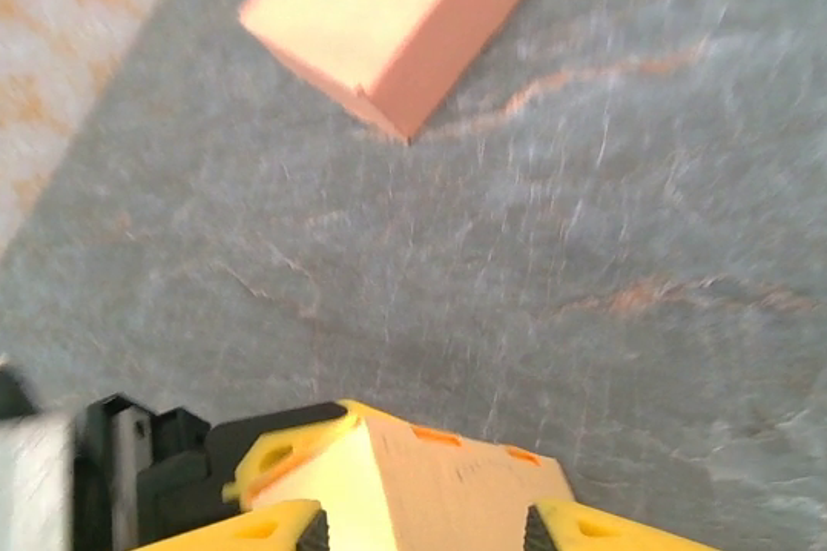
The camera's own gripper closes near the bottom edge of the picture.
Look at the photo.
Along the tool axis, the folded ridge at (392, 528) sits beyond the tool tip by 0.6 inches.
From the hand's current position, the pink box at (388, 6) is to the left.
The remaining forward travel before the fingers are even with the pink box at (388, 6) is 9.6 inches.
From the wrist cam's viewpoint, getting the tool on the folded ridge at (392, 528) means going down.
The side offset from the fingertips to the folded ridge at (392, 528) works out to 0.3 inches left.
